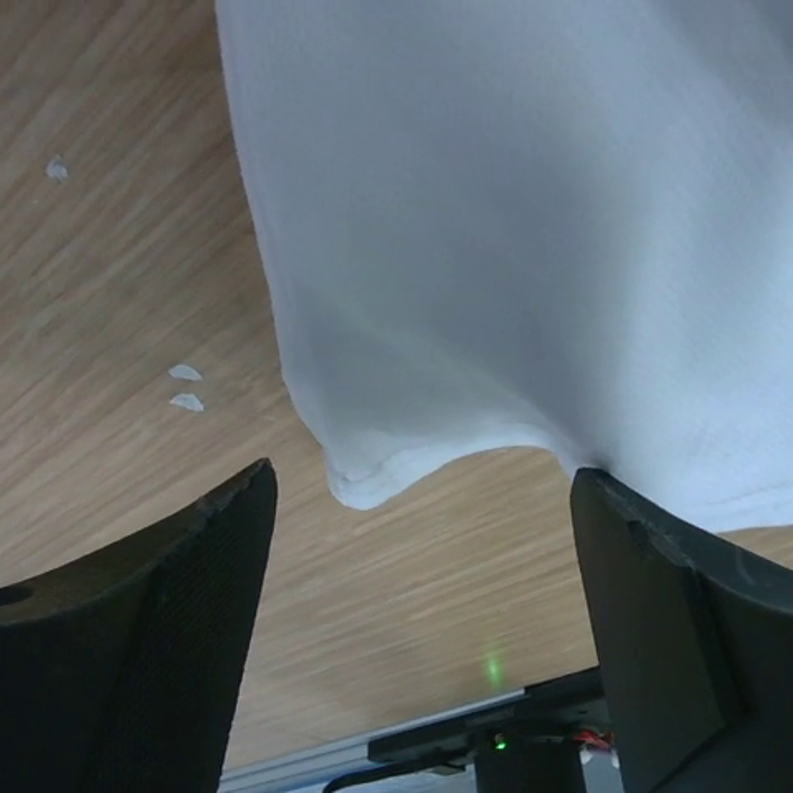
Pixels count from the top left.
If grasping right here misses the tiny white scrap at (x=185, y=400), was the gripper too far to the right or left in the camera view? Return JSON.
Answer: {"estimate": "right"}
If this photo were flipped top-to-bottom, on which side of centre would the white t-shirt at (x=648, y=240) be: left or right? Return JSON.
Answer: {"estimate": "right"}
